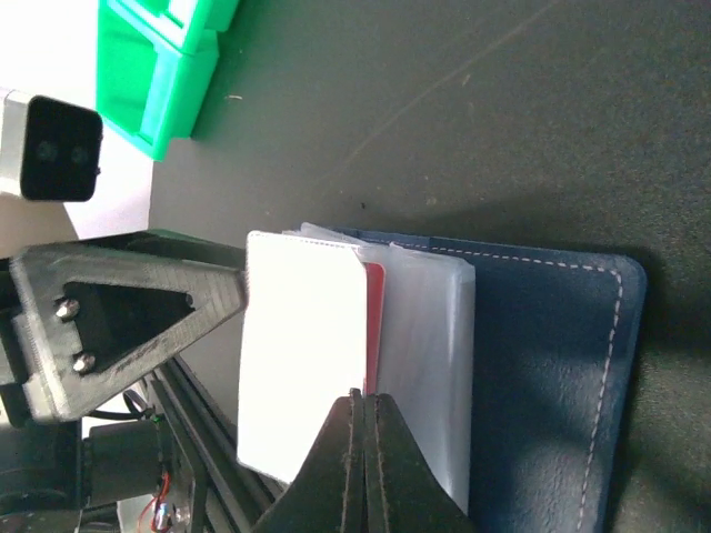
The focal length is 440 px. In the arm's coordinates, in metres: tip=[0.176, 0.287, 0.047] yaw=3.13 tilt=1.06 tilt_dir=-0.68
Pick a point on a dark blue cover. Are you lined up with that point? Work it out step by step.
Dark blue cover: at (559, 313)
Spot straight below the gripper: (445, 406)
Offset right in the image ≈ 0.024 m
Offset up in the image ≈ 0.023 m
Image right, in the arm's axes = (cos(yaw), sin(yaw)) = (cos(3.13), sin(3.13)) = (-1.000, 0.012)
Image up, in the arm's axes = (-sin(yaw), cos(yaw)) = (-0.012, -1.000)
Move = offset right · image right + offset up · image up = 0.024 · (-1.000, 0.012) + 0.023 · (-0.012, -1.000) = (-0.024, -0.023) m
Goal = tip + move = (0.176, 0.287) + (-0.024, -0.023) = (0.152, 0.264) m
Distance to move = √((-0.024)² + (-0.023)²) = 0.033 m
Lined up (within 0.02 m)? 0.033 ≥ 0.02, so no
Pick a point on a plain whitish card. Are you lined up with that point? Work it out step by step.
Plain whitish card: at (304, 335)
Spot straight below the gripper: (445, 406)
Offset right in the image ≈ -0.046 m
Offset up in the image ≈ 0.016 m
Image right, in the arm's axes = (cos(yaw), sin(yaw)) = (cos(3.13), sin(3.13)) = (-1.000, 0.012)
Image up, in the arm's axes = (-sin(yaw), cos(yaw)) = (-0.012, -1.000)
Move = offset right · image right + offset up · image up = -0.046 · (-1.000, 0.012) + 0.016 · (-0.012, -1.000) = (0.046, -0.017) m
Goal = tip + move = (0.176, 0.287) + (0.046, -0.017) = (0.222, 0.270) m
Distance to move = √(0.046² + (-0.017)²) = 0.049 m
Lined up (within 0.02 m)? 0.049 ≥ 0.02, so no
